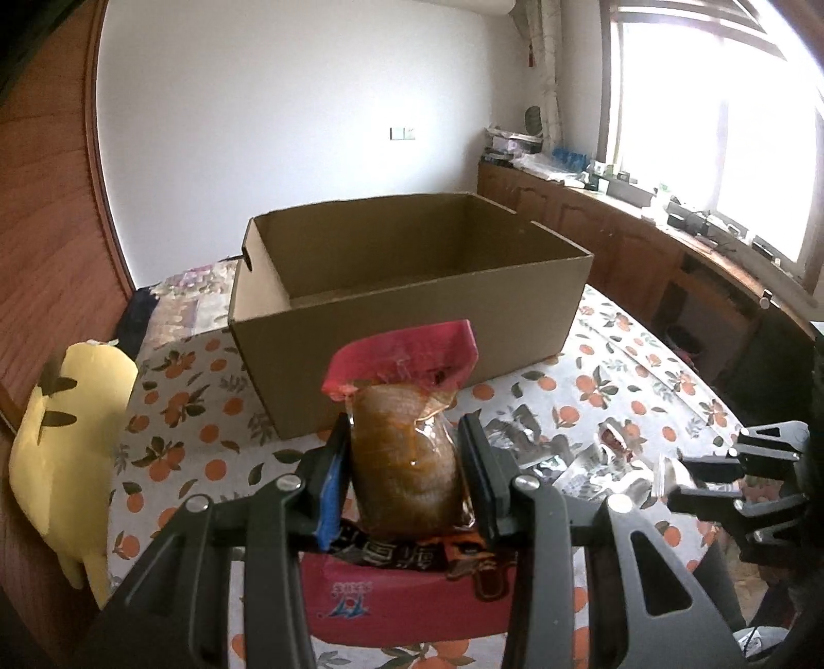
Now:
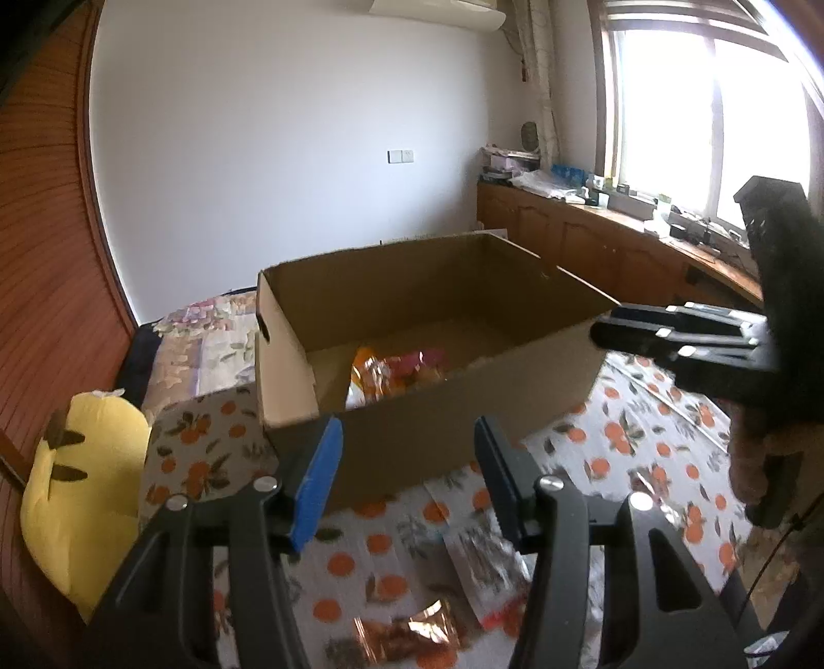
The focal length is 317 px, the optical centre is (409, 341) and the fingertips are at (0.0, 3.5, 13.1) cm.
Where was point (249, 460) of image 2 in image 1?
[226, 390]
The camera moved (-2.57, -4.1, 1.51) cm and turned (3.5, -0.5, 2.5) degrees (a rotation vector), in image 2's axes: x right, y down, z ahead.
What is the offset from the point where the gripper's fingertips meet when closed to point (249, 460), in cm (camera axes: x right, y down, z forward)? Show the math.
In image 1: (226, 390)
Lens distortion: too large to triangulate
Depth by eye: about 26.3 cm
Right of the camera: about -15.5 cm
Down from the camera: about 11.5 cm
From the fingertips = (right, down, depth) - fingertips = (-15.5, 11.5, 26.3) - (0.0, 3.5, 13.1) = (-15.5, 8.0, 13.2) cm
Between the fingers? no
